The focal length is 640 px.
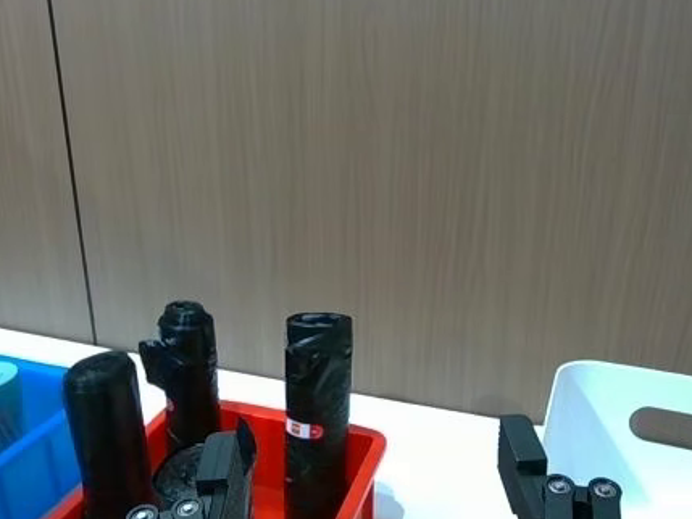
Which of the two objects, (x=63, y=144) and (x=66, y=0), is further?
(x=63, y=144)

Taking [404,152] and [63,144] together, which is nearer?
[404,152]

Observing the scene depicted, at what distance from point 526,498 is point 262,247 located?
20.60 inches

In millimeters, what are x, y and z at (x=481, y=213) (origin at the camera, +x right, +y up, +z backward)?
(121, 41, -564)

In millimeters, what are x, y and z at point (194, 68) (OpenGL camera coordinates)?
(-145, 183, -605)

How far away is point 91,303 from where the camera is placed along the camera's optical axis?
2.424 feet

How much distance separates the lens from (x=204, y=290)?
68.4 cm

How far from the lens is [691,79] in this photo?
479mm

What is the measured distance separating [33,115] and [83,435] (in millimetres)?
443

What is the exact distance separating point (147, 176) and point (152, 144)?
1.39 inches

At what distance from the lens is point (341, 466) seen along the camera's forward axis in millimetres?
452

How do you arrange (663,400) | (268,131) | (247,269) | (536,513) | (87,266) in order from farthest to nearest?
(87,266), (247,269), (268,131), (663,400), (536,513)

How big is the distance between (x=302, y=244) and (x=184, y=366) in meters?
0.212

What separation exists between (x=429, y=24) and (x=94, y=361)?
369 mm

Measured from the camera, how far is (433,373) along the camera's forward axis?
0.631 metres

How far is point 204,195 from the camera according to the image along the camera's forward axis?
2.122ft

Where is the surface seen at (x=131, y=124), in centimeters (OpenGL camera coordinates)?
(-21.8, 13.8, -64.6)

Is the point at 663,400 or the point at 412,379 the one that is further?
the point at 412,379

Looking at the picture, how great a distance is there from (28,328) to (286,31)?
493 mm

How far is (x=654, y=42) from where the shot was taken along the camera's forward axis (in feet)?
1.569

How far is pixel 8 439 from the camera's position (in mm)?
525

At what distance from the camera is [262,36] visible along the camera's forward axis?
57.4cm

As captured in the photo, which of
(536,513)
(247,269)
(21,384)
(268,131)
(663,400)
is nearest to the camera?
(536,513)
